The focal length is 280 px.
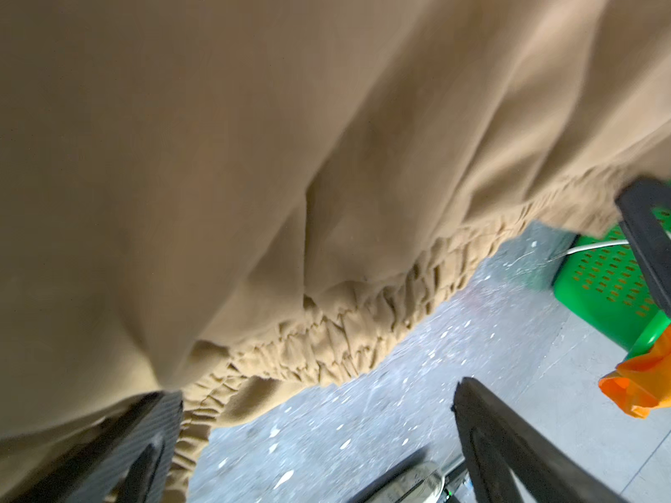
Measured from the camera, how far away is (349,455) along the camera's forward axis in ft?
0.76

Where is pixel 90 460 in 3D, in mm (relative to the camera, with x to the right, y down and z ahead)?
(-55, 44, 62)

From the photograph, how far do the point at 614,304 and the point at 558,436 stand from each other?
0.47 meters

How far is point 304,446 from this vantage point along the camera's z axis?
18.6cm

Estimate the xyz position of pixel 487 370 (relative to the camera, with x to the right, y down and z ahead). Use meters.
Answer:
(0.193, 0.141, 0.378)

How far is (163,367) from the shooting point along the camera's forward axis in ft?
0.28

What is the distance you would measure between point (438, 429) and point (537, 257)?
0.720 ft

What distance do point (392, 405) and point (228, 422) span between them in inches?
6.40

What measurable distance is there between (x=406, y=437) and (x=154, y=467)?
278mm

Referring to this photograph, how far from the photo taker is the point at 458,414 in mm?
98

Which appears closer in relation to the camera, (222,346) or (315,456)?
(222,346)

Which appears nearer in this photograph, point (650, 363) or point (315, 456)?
point (315, 456)

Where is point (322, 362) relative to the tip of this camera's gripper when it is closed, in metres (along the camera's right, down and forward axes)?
(0.000, -0.001, 0.033)

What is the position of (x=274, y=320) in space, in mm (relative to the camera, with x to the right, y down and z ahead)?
(-23, 23, 102)

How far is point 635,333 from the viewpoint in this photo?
313mm

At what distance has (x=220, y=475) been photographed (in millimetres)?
148

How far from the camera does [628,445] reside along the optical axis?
1.843 ft

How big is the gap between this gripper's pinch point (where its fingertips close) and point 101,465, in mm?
57

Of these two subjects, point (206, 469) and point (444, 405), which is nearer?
point (206, 469)

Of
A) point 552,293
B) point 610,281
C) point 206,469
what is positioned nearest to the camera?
point 206,469

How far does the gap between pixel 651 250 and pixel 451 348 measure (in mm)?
150

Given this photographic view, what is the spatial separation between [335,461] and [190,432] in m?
0.15

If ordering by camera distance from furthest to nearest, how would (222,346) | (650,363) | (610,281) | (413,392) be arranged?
(610,281) > (650,363) > (413,392) > (222,346)

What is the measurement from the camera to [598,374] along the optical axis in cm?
58.9

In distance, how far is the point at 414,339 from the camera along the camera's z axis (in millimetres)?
218

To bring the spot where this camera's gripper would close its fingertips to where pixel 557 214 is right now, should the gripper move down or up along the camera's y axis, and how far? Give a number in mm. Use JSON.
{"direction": "up", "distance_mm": 71}

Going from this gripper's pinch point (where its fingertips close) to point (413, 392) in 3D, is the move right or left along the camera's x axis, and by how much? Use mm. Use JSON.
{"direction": "right", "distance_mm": 75}
